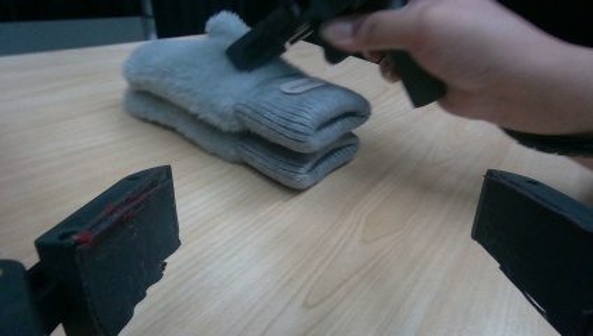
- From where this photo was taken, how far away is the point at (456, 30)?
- ~16.3 centimetres
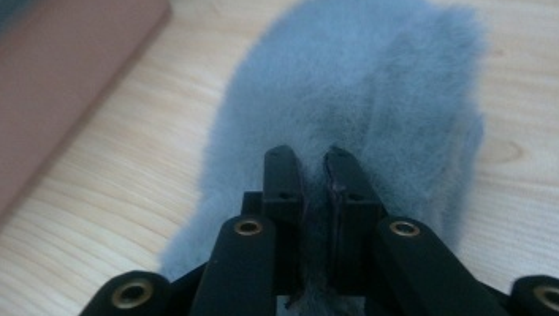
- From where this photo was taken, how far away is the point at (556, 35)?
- ~19.9 centimetres
